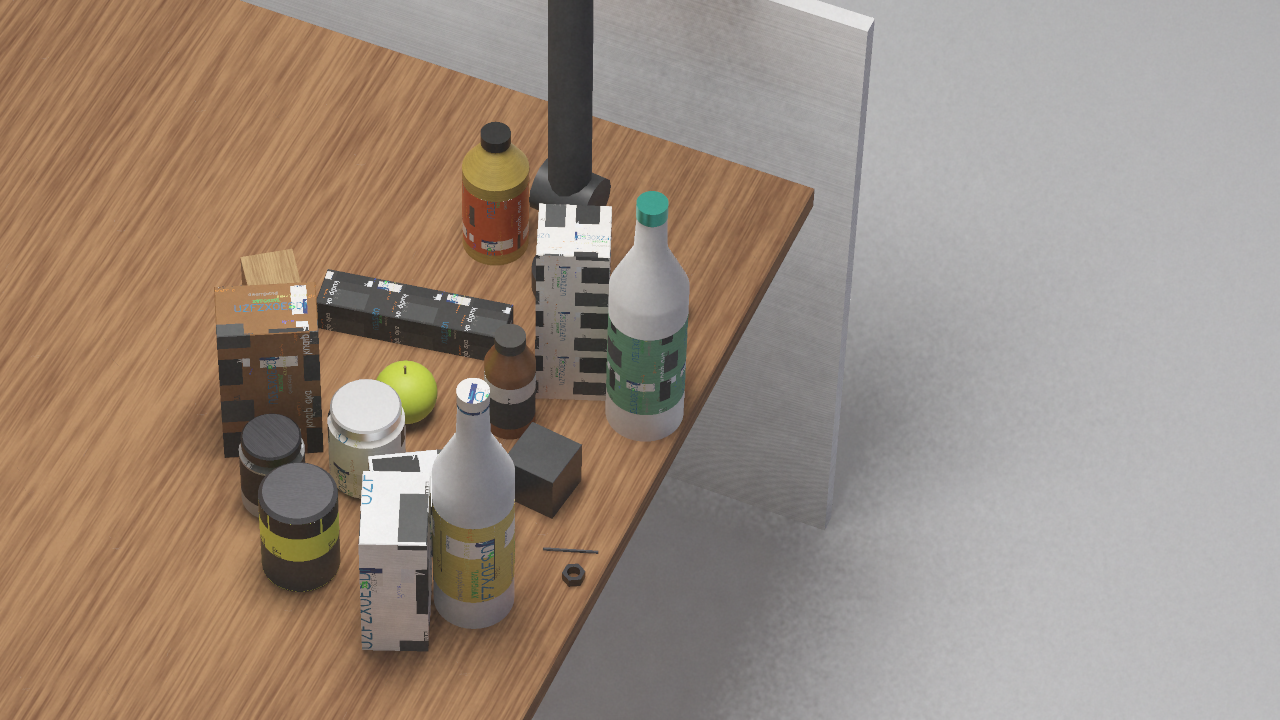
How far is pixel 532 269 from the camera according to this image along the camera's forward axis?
185.20 inches

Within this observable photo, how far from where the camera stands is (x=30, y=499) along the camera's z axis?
454.2cm

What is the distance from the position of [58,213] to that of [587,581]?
702mm

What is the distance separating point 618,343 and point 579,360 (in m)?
0.089

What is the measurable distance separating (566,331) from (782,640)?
83.8 centimetres

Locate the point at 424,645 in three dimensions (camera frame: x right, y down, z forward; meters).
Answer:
(-0.200, 0.265, 4.428)

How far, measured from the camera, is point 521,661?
174.45 inches

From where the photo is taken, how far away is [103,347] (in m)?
4.667

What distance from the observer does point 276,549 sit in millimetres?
4432

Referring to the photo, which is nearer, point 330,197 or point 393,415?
point 393,415

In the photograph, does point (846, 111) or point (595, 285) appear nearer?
point (595, 285)

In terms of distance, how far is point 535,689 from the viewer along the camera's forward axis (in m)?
4.411

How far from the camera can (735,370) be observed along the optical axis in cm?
525.2

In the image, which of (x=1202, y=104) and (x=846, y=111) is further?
(x=1202, y=104)

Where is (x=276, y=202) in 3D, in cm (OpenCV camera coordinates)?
(-36.6, -15.8, 479.6)

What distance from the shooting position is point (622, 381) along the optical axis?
454.9cm

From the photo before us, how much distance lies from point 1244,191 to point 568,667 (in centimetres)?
108.8
